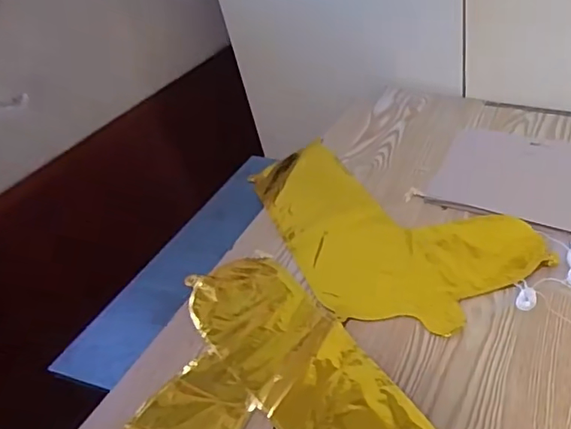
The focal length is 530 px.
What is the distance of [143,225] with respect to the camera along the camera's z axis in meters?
1.068

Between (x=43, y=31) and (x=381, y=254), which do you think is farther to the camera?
(x=43, y=31)

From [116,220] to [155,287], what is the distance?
357mm

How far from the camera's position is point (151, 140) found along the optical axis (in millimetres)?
1066

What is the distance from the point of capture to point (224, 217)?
762 mm

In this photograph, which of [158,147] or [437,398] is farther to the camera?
[158,147]

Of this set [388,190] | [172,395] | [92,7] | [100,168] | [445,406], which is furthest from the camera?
[92,7]

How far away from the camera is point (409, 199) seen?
658 mm

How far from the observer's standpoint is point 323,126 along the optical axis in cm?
127.3

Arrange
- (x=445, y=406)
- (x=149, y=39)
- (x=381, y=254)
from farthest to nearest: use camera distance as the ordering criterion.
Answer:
(x=149, y=39), (x=381, y=254), (x=445, y=406)

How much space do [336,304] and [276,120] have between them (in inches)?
29.37

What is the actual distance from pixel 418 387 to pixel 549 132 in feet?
1.477

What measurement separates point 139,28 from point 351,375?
0.886 m

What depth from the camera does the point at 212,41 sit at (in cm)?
125.8

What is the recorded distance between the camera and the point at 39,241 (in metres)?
0.876

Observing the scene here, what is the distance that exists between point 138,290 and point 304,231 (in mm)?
196

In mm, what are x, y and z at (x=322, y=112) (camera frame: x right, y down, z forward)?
(93, -235, 1268)

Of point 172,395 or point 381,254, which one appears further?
point 381,254

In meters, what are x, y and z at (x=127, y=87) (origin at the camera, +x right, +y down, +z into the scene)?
(-0.291, -0.241, 1.139)

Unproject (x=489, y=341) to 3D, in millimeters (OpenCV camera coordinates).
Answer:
(192, 120, 472)

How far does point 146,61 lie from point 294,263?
706 mm

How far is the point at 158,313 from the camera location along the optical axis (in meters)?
0.642

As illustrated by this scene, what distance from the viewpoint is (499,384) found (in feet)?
1.425
